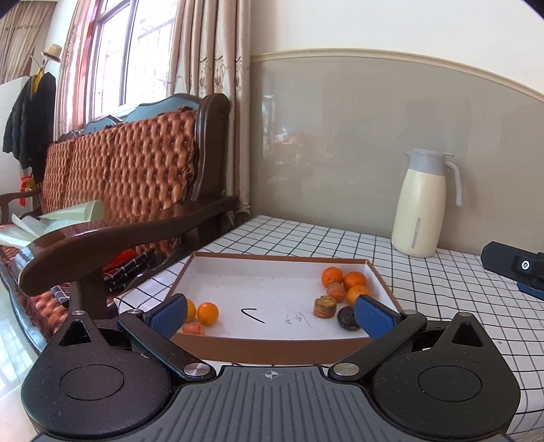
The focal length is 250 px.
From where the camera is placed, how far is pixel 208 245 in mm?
606

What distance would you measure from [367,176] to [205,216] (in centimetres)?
48.7

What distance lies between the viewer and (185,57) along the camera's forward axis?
72.7 centimetres

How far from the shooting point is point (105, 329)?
7.7 cm

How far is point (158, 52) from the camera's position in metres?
1.050

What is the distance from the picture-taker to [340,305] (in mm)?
401

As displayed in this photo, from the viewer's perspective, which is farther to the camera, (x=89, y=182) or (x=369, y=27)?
(x=89, y=182)

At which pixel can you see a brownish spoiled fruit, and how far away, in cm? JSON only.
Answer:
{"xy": [325, 306], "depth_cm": 36.9}

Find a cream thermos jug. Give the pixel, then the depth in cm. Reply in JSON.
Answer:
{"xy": [422, 204], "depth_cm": 54.6}

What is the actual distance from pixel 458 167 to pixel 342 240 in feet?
1.392

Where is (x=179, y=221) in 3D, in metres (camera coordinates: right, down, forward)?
(-0.226, -0.034, 0.592)

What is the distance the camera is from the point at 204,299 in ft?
1.328

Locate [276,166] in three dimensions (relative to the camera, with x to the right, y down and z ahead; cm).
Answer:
(1.6, -22.9, 82.7)

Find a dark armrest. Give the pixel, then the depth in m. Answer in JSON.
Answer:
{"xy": [119, 238], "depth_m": 0.426}

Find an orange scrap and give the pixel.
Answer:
[194, 328]

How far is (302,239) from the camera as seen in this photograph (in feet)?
2.241

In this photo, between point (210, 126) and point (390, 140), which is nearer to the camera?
point (390, 140)

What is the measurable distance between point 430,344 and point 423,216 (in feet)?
1.866

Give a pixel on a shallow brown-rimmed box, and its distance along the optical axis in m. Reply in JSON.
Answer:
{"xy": [272, 347], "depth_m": 0.278}

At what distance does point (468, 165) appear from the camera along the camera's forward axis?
1.852 feet

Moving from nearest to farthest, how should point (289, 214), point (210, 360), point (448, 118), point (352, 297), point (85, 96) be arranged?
point (210, 360) < point (352, 297) < point (448, 118) < point (289, 214) < point (85, 96)

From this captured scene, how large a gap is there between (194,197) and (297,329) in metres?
0.524
